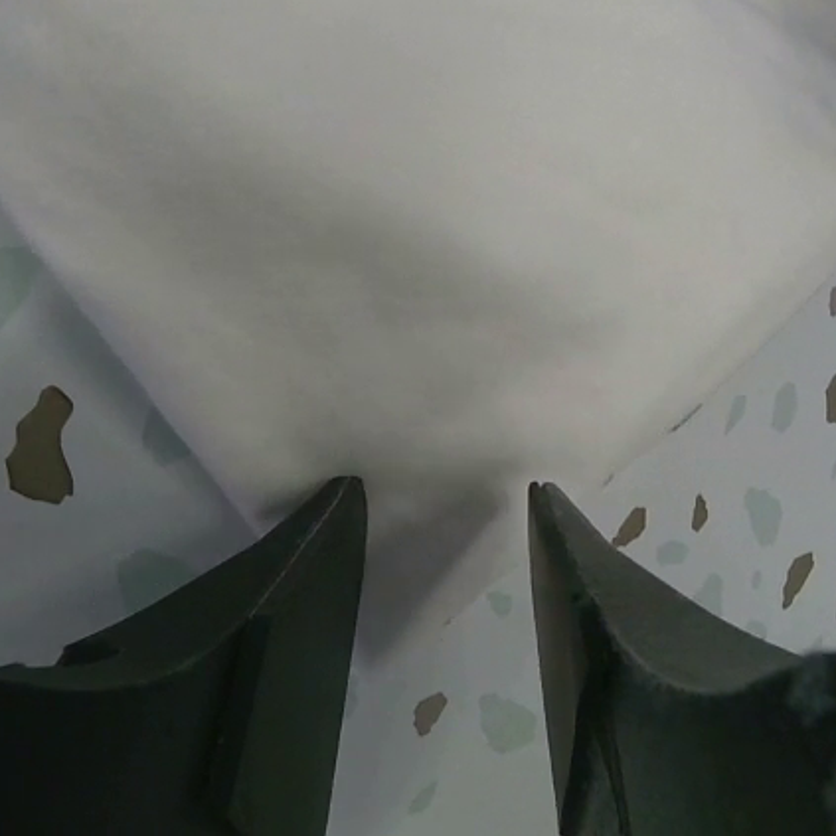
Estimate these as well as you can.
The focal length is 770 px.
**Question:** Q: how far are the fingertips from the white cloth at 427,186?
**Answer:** 6.0 centimetres, roughly.

